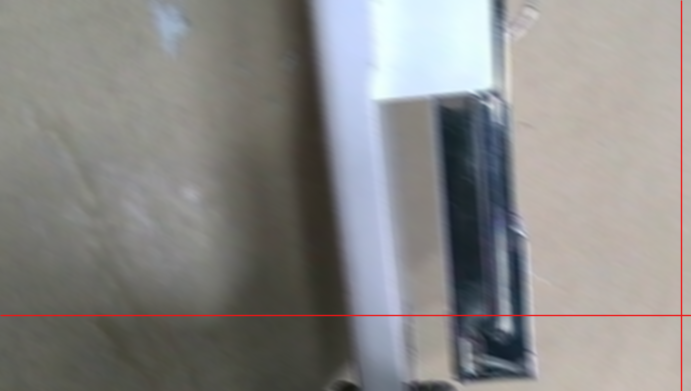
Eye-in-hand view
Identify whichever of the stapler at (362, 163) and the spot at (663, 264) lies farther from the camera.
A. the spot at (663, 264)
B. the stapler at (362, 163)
A.

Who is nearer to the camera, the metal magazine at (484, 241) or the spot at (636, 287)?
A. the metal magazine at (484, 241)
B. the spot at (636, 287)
A.

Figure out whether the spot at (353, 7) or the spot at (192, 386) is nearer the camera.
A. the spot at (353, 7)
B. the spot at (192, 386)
A.

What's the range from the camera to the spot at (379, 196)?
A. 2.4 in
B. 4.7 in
B.

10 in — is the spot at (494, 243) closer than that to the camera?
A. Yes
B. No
A.

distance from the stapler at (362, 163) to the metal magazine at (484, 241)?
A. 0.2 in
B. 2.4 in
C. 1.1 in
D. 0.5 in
C.

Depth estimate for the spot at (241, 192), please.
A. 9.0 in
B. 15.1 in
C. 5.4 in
C.

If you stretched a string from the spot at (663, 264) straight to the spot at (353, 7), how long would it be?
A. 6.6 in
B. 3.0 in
A.

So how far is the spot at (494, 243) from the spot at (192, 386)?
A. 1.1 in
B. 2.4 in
B.

